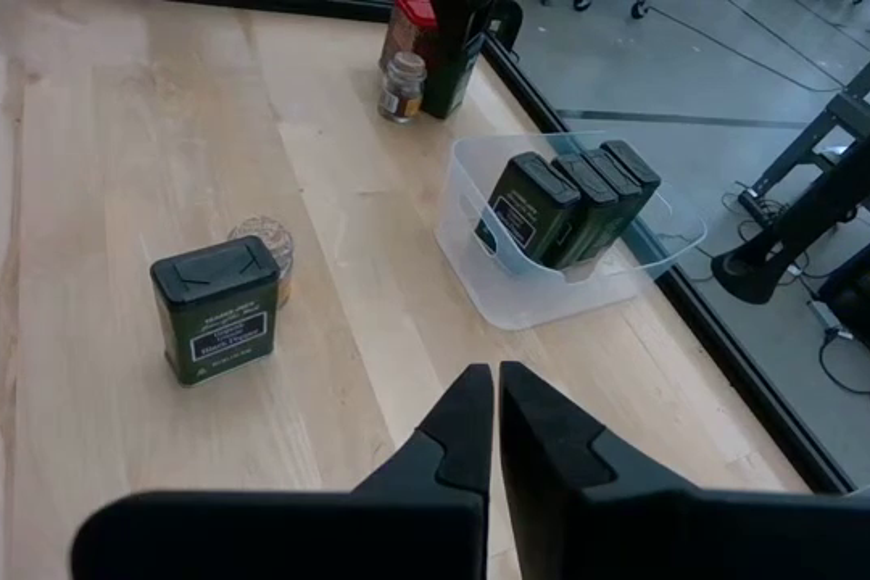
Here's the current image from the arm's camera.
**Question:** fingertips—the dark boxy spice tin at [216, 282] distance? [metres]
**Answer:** 0.196 metres

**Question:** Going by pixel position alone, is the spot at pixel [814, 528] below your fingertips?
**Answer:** yes

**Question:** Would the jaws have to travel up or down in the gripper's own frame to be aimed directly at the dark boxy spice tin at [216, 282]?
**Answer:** down

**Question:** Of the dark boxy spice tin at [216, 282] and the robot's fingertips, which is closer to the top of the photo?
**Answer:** the dark boxy spice tin at [216, 282]

